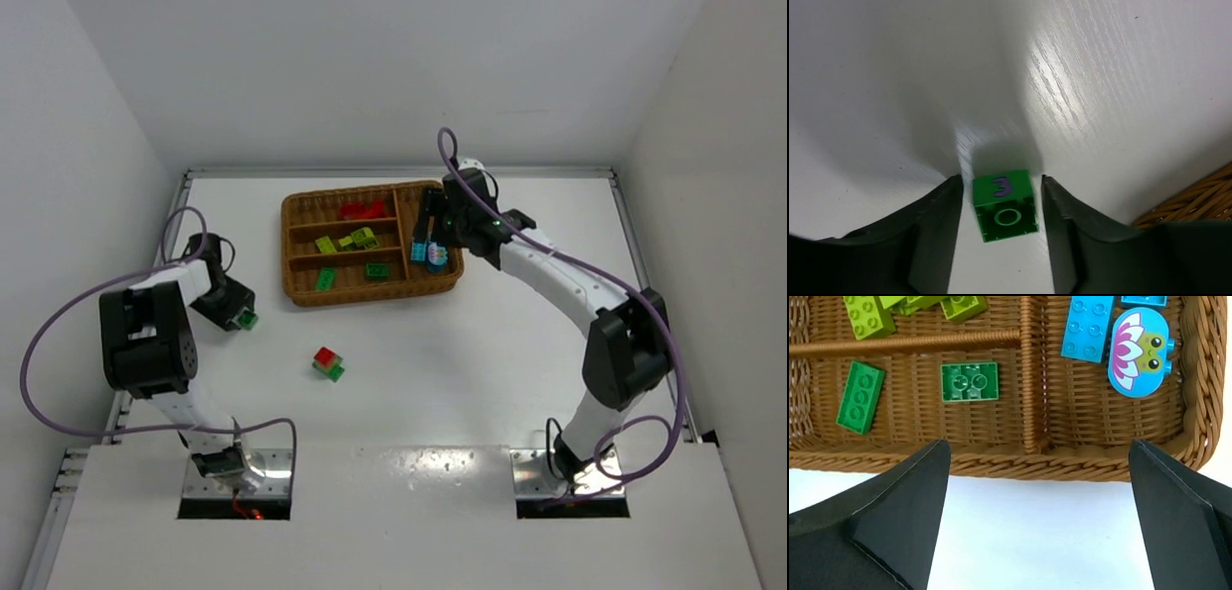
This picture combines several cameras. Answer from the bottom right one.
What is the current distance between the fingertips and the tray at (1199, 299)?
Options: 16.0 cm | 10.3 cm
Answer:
16.0 cm
